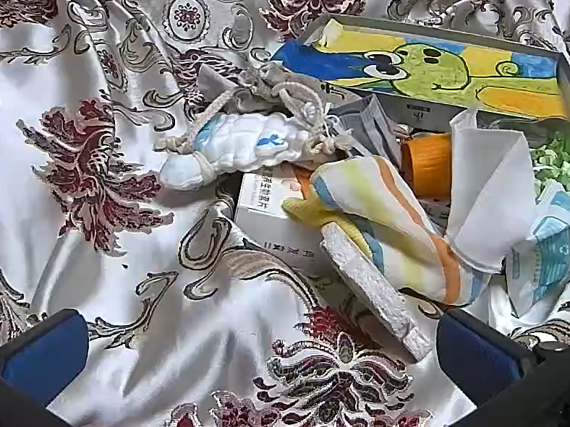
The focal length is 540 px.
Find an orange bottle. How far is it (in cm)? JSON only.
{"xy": [430, 155], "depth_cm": 39.6}
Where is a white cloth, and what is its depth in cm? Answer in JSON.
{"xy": [488, 184], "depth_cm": 29.9}
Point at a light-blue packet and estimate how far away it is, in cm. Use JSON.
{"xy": [546, 251], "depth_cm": 33.9}
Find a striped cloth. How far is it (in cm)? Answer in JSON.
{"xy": [394, 222], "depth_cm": 30.3}
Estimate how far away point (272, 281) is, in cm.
26.9
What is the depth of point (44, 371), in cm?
11.0
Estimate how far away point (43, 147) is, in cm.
35.2
